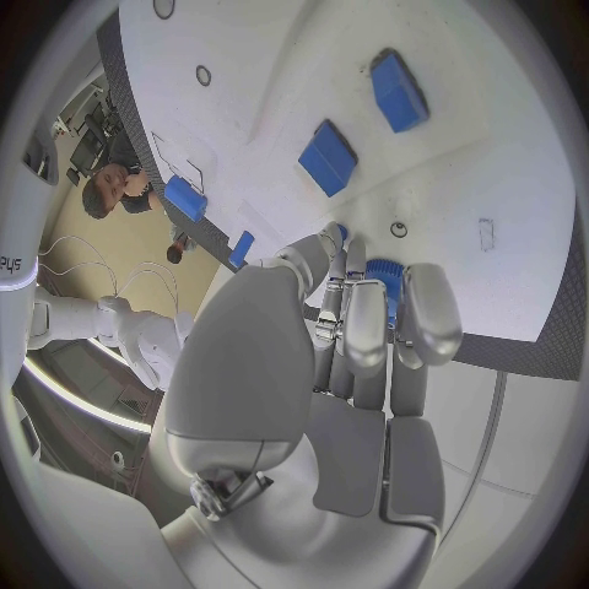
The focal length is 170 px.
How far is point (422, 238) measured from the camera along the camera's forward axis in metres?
0.08

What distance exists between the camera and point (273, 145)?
0.283ft

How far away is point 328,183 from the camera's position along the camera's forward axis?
66mm

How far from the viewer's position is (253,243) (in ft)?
0.69

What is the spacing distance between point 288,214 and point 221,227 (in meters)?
0.18

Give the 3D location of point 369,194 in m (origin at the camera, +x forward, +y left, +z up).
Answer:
(0.085, -0.042, 0.047)

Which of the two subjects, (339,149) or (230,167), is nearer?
(339,149)

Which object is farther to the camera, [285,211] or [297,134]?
[285,211]

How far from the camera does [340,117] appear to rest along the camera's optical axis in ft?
0.18

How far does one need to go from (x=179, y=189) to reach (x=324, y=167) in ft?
0.69

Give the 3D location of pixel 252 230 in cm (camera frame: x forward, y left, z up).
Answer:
(18.0, 5.2, 6.0)

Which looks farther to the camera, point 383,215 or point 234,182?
point 234,182

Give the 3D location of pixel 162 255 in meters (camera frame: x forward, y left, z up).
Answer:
(1.763, 1.791, 0.427)

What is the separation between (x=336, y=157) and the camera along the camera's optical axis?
0.06 m

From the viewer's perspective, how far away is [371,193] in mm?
84

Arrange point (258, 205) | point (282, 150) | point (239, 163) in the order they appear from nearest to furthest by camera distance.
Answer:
point (282, 150) → point (239, 163) → point (258, 205)

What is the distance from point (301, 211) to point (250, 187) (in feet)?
0.17

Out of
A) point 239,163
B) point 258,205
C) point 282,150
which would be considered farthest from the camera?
point 258,205

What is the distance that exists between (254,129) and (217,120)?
0.03 metres

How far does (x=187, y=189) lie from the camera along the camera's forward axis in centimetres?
17.5

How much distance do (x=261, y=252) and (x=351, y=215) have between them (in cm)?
14.4

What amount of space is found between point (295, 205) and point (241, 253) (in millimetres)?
88

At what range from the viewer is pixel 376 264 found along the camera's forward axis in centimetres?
12.6
